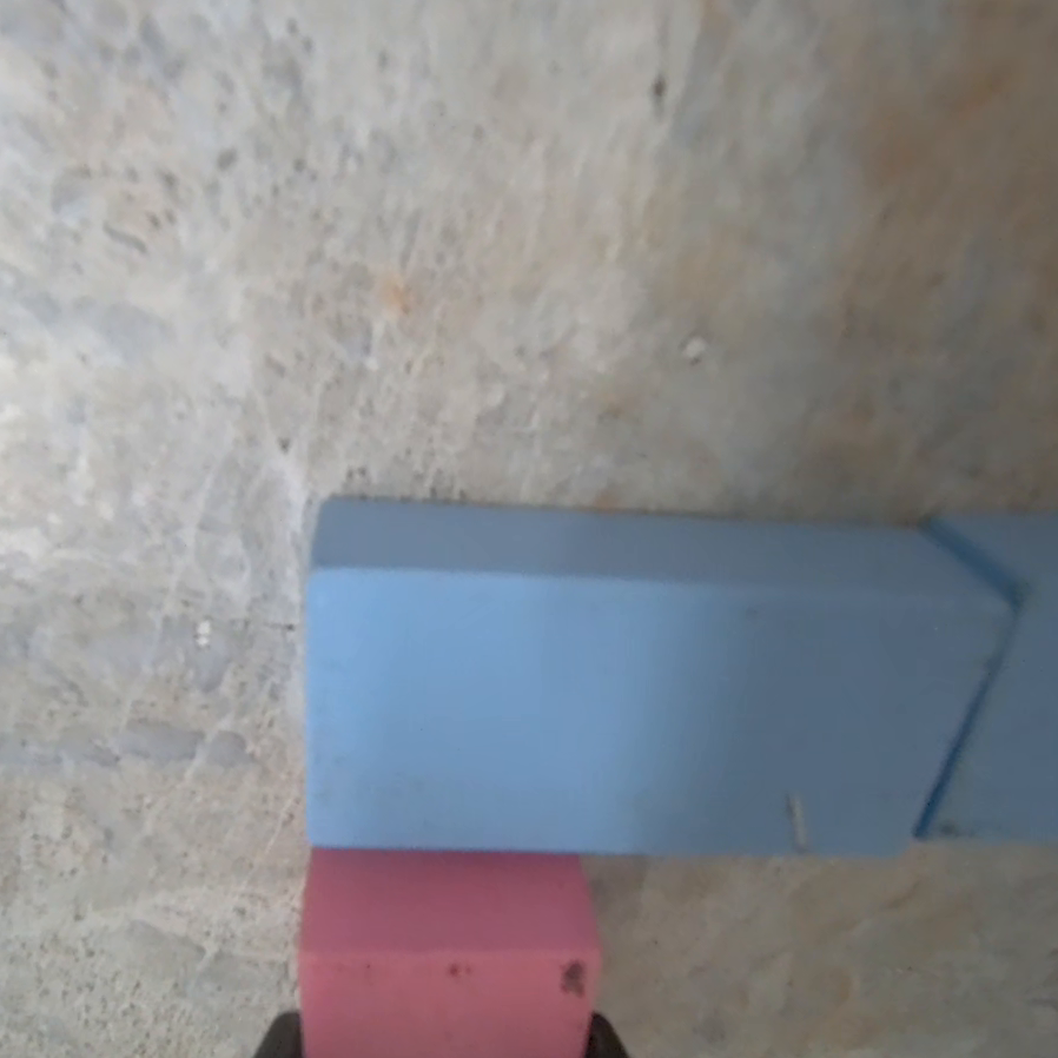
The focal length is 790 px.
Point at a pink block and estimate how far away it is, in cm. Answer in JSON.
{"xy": [444, 944], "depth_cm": 7.4}
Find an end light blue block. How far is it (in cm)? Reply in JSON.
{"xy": [586, 683], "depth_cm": 7.0}
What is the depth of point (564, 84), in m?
0.062
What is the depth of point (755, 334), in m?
0.071
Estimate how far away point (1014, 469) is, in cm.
7.8
